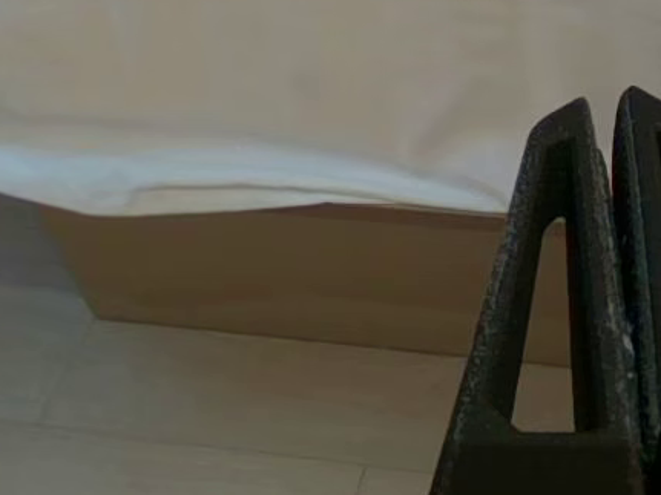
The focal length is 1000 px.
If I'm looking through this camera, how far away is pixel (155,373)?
1.079m or so.

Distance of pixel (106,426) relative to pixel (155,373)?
About 0.069m.

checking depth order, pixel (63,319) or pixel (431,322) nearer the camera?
Going with pixel (431,322).

